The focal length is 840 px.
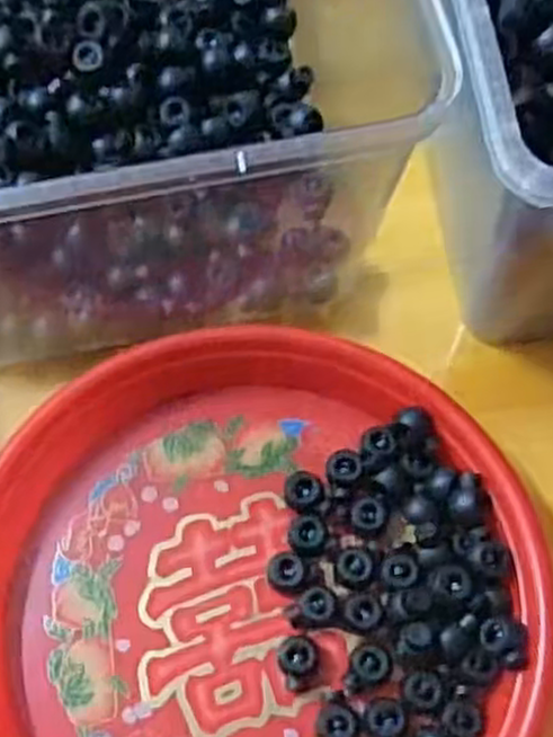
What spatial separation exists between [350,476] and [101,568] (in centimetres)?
11.5

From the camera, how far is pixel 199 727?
0.33 m

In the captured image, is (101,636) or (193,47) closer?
(101,636)

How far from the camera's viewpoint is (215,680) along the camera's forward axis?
33.4 cm

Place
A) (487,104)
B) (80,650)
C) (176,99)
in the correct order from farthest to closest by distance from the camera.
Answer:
1. (176,99)
2. (80,650)
3. (487,104)

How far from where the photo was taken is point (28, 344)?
38.0cm

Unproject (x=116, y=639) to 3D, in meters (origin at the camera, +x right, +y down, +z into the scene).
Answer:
(-0.068, 0.115, 0.341)

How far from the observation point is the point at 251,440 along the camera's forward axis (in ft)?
1.25

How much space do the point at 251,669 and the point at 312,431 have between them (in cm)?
11.0

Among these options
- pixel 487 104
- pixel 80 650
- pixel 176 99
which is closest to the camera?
pixel 487 104

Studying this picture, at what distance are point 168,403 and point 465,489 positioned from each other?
0.14 metres

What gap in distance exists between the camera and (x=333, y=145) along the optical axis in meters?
0.27

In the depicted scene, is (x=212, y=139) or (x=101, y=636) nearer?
(x=101, y=636)

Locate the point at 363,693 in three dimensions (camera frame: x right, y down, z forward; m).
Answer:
(0.035, 0.133, 0.326)

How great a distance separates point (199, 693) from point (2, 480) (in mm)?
122

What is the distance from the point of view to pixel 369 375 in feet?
1.22

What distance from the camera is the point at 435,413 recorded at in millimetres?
362

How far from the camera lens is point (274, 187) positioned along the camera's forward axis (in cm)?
42.1

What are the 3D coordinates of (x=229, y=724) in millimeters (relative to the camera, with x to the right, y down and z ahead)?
(-20, 146, 326)

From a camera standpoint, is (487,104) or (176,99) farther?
(176,99)

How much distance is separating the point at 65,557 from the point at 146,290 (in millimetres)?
122

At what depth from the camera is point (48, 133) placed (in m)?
0.39

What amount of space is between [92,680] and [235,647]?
0.200 feet
